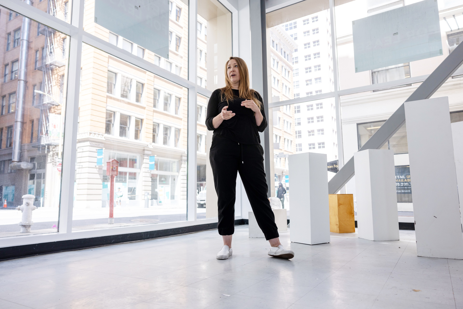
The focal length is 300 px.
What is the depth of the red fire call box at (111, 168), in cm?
328.1
